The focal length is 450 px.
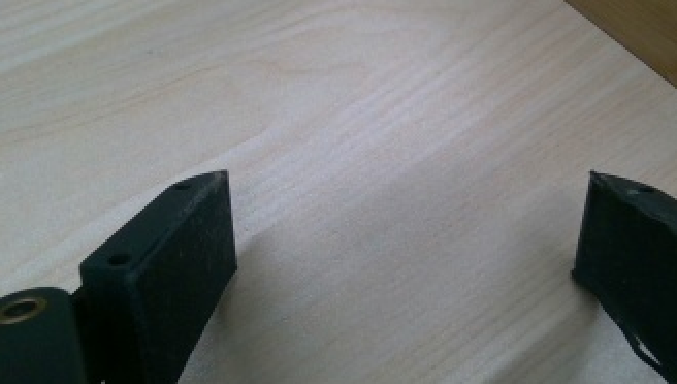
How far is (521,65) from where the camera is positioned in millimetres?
129

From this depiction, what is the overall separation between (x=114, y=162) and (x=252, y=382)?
0.222 ft

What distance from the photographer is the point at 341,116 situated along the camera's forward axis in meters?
0.124

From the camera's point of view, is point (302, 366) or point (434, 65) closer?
point (302, 366)

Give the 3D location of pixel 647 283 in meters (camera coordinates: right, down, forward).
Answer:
(0.049, 0.015, 0.068)

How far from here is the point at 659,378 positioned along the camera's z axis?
0.301 feet

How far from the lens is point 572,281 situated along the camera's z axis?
0.333ft

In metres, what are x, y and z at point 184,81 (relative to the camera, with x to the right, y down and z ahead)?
(-0.044, -0.032, 0.132)

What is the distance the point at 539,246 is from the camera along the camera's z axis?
0.105m

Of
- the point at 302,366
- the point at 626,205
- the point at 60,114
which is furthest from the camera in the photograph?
the point at 60,114

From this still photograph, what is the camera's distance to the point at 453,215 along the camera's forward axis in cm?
11.0

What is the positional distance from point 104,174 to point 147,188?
1.3 centimetres

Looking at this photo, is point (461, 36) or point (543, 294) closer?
point (543, 294)

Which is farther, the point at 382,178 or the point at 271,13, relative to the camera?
the point at 271,13

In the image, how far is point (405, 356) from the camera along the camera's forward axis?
0.317ft

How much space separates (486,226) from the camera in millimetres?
108

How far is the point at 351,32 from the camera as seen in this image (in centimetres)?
13.7

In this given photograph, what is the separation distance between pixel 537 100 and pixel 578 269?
0.164 feet

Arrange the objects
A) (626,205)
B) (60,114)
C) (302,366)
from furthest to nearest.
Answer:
(60,114) > (302,366) > (626,205)

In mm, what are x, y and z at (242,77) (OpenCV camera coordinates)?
(-28, -33, 132)

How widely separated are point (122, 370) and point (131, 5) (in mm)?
125

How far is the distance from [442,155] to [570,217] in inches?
1.40
